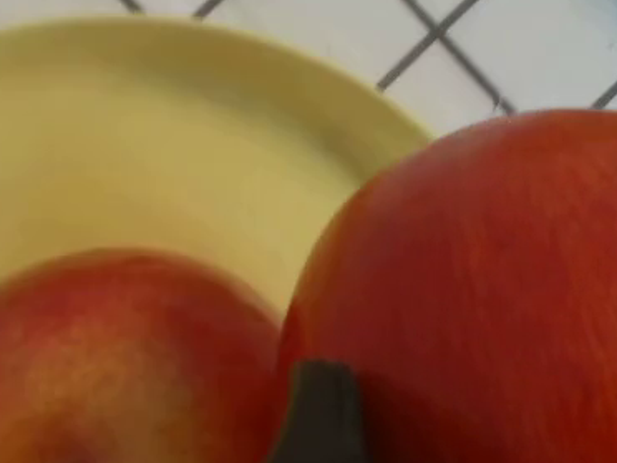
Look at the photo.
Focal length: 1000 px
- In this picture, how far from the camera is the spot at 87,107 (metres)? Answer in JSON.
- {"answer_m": 0.218}
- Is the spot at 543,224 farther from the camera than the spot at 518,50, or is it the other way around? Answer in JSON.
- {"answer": "spot at 518,50"}
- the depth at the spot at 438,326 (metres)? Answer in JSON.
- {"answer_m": 0.100}
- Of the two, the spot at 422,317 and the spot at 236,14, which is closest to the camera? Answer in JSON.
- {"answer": "spot at 422,317"}
